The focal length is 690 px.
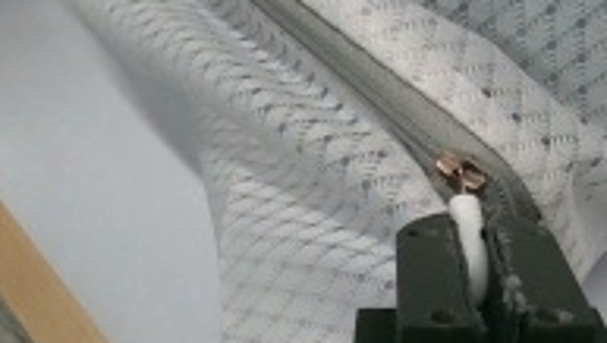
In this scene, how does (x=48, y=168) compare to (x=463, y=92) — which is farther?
(x=48, y=168)

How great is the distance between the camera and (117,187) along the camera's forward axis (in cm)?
26.4

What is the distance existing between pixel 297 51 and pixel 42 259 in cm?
14.7

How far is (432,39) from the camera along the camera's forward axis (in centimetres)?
14.7

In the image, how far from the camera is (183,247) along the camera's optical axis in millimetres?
236

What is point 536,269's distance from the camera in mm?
85

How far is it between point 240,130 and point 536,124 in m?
0.081

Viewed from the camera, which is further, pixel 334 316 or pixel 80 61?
pixel 80 61

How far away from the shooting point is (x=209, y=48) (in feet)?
0.637

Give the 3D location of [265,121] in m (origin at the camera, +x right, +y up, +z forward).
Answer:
(-0.008, 0.012, 0.172)

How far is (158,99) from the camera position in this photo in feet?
0.899

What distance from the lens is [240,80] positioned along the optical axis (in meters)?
0.182

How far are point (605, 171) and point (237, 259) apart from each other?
9.0 cm

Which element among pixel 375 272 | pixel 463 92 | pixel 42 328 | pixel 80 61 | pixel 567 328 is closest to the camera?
pixel 567 328

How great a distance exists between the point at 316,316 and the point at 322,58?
60 mm

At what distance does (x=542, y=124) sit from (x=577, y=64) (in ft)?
0.063

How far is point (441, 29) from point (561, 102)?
0.030 meters

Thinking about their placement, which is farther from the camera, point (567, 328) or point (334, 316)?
point (334, 316)

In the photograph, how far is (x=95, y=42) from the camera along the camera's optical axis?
30.8 centimetres

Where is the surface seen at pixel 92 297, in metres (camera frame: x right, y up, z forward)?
(-0.071, -0.044, 0.248)

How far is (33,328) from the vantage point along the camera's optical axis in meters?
0.263

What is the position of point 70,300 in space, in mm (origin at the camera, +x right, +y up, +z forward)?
(-80, -46, 254)

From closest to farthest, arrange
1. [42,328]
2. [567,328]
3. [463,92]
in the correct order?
[567,328], [463,92], [42,328]
